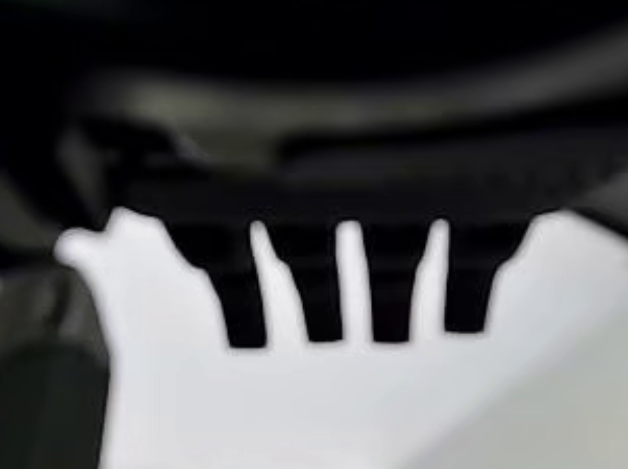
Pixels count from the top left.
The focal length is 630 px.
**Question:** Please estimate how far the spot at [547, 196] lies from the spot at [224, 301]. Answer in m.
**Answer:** Around 0.075 m, point to point.

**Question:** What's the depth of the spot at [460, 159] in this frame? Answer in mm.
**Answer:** Around 67 mm.

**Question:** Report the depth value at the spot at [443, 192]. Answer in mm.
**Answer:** The spot at [443, 192] sits about 75 mm away.

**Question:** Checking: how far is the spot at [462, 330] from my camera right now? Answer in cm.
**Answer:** The camera is 15.7 cm from the spot at [462, 330].

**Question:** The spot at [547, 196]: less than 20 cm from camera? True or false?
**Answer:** true

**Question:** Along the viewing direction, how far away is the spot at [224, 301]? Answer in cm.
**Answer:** That's 13.1 cm.

